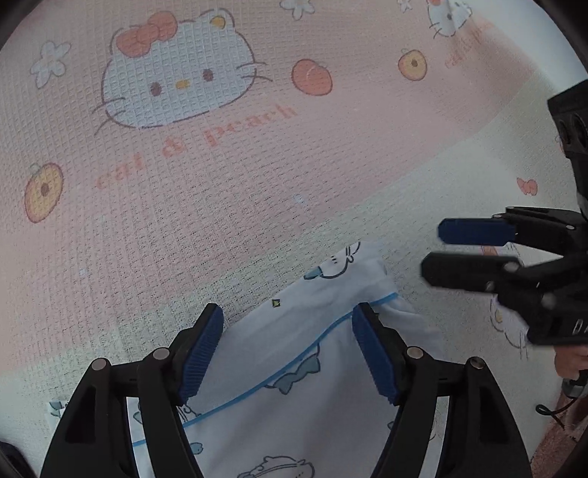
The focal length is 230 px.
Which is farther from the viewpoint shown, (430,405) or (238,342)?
(238,342)

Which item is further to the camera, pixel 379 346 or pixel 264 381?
pixel 264 381

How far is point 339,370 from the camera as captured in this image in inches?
4.78

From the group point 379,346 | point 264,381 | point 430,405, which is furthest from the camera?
point 264,381

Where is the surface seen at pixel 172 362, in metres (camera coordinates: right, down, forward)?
(-0.045, 0.045, 0.068)

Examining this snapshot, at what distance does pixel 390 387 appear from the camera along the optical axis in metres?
0.06

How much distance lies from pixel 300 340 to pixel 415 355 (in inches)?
2.89

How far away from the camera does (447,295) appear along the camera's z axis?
176 mm

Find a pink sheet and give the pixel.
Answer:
(253, 154)

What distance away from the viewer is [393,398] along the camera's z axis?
2.35 inches

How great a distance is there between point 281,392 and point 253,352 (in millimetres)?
30

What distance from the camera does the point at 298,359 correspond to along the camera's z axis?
12.3cm

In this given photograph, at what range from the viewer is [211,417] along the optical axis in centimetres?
9.9

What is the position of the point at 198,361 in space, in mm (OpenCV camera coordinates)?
(-39, 50, 80)

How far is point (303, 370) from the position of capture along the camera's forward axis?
120 millimetres

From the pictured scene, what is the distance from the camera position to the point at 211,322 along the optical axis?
102mm
